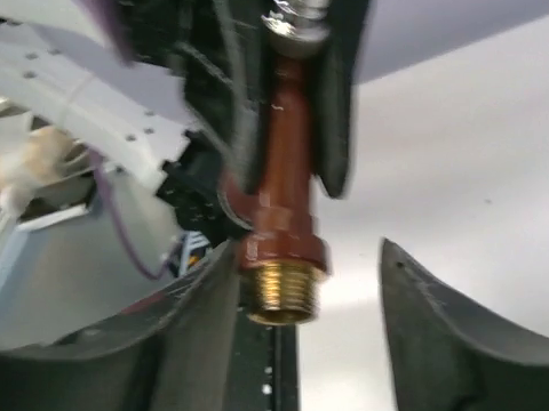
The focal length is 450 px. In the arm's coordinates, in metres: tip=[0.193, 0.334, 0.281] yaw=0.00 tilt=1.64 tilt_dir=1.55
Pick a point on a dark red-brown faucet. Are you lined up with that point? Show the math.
Dark red-brown faucet: pixel (283, 257)
Spot straight below the gripper: (311, 252)
Offset right in the image ~ 0.001 m
Offset up in the image ~ -0.017 m
Image right, in the arm's axes = (cos(yaw), sin(yaw)) = (cos(0.00), sin(0.00)) = (1.000, 0.000)
Image up, in the arm's axes = (-sin(yaw), cos(yaw)) = (0.000, 1.000)
Move = offset right * image right + offset up * image up = 0.001 * (1.000, 0.000) + (-0.017) * (0.000, 1.000) = (0.001, -0.017) m
Target = tip + move = (0.193, 0.334) + (0.001, -0.017) = (0.194, 0.317) m
Length of the move = sqrt(0.001**2 + (-0.017)**2) = 0.017 m
Lined up (within 0.02 m)? 0.017 < 0.02, so yes
